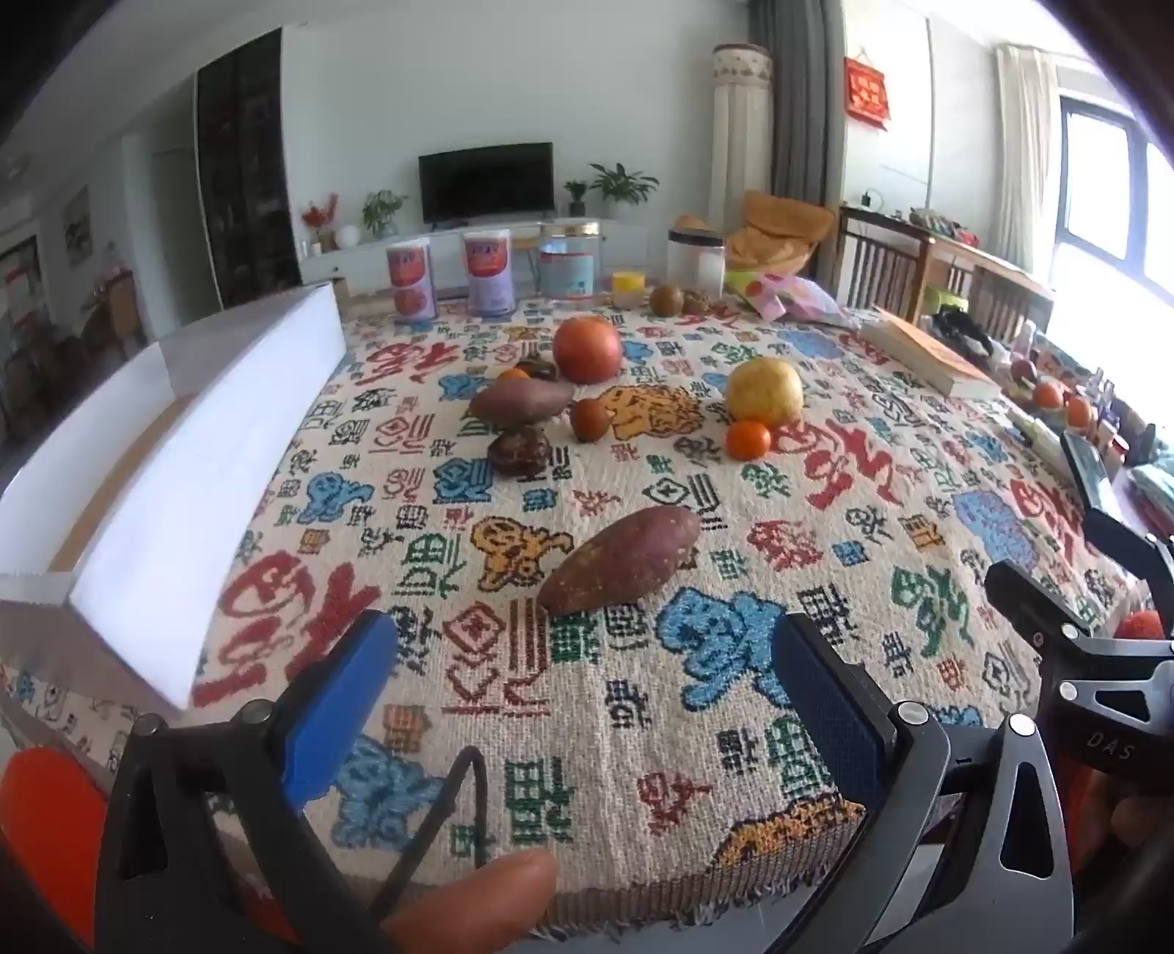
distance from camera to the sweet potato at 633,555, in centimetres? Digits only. 21.1
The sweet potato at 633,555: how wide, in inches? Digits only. 1.5
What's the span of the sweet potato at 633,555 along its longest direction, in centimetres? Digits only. 8.9
